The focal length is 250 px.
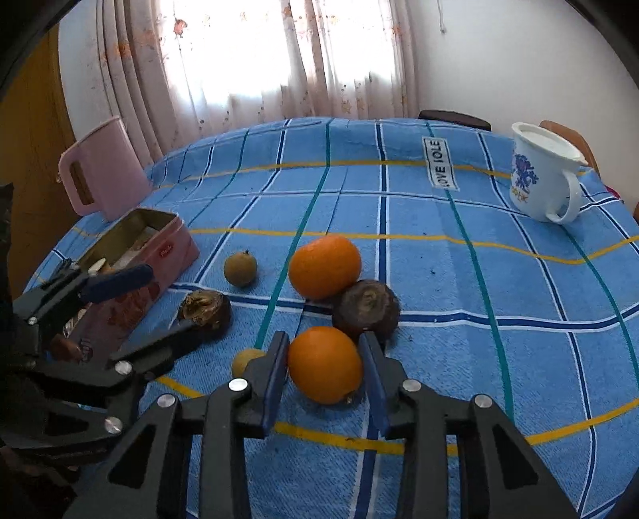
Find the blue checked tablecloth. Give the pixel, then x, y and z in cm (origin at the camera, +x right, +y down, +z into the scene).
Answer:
[439, 280], at (8.2, 0.4, 15.8)

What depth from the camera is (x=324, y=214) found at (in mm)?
237

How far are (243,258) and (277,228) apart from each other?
6.5 centimetres

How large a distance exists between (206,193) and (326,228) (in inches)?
9.15

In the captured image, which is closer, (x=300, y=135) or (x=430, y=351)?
(x=430, y=351)

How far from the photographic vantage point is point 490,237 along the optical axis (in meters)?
0.184

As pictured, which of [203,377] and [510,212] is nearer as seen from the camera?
[203,377]

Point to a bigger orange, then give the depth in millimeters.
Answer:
(324, 266), 140 millimeters

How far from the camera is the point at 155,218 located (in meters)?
0.237

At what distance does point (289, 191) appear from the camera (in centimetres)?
28.6

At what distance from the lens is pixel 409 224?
209 millimetres

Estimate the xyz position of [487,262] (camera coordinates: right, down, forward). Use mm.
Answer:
(132, -10, 163)

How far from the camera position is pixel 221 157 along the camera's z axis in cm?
38.0

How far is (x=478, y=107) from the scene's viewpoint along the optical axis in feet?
4.754

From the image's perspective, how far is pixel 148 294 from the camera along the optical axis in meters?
0.179

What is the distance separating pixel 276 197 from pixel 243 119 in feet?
3.588

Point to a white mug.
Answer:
(541, 178)

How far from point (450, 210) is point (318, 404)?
0.703 ft

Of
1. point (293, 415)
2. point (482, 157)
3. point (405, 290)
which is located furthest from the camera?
point (482, 157)

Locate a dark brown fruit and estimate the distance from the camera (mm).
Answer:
(366, 310), 130 mm

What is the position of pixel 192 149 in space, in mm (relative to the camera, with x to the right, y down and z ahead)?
(-267, -258, 404)
